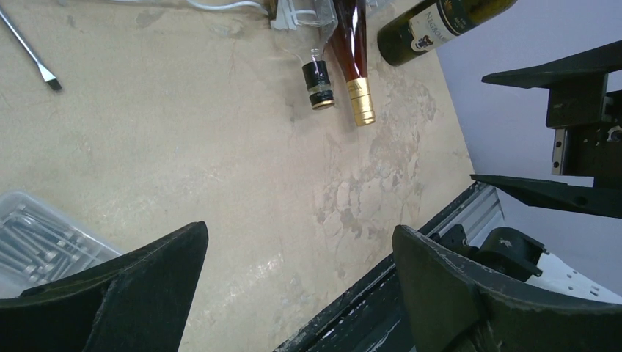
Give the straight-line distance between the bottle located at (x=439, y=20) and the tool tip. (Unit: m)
0.444 meters.
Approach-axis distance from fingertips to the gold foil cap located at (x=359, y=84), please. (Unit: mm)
302 millimeters.
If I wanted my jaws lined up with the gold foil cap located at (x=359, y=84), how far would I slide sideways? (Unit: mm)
Right by 68 millimeters.
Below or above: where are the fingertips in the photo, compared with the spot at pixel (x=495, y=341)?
Above.
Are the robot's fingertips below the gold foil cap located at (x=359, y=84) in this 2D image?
Yes.
